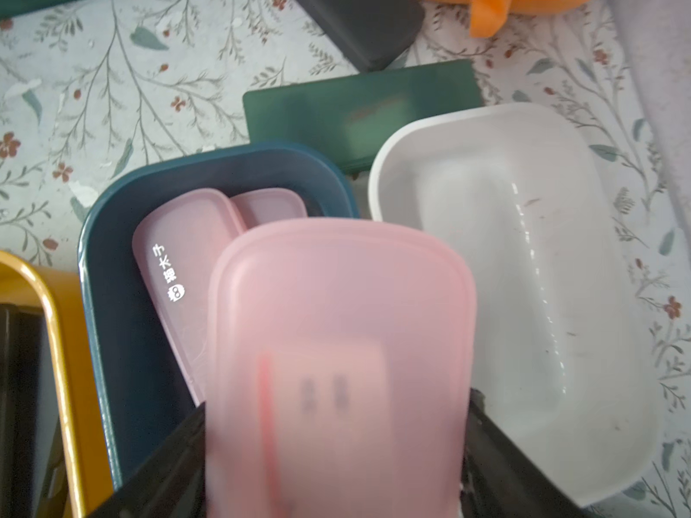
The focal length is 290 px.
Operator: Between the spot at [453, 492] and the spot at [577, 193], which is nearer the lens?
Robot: the spot at [453, 492]
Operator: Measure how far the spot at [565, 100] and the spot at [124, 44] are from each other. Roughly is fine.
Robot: about 41 cm
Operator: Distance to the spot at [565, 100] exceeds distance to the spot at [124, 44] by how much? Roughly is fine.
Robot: about 5 cm
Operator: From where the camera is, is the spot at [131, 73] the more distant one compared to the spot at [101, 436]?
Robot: yes
